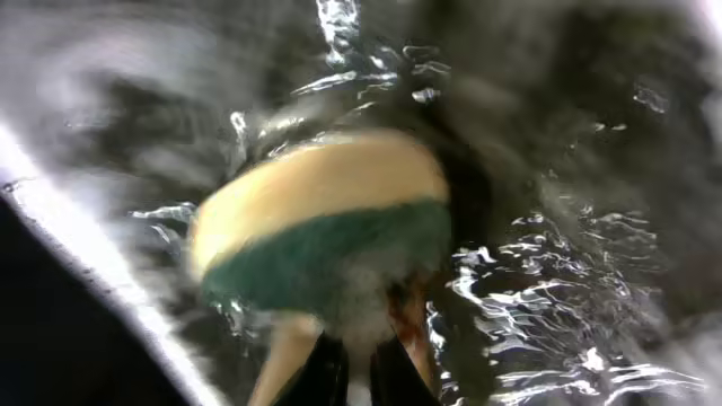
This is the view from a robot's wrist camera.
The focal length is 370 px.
the spot at pixel (375,316) distance from lens (cm):
9.1
depth of the spot at pixel (367,324) (cm):
9.0
farther of the spot at pixel (112,142) and the spot at pixel (600,38):
spot at pixel (112,142)
distance between the spot at pixel (375,316) and the spot at pixel (367,324) (cm):
0.3
lens-to-spot at pixel (684,250) distance (cm):
8.8
range the spot at pixel (112,142) to the spot at pixel (684,250) (cm):
15.1
est. distance the spot at pixel (147,272) to the spot at pixel (600,38) (cm):
13.4
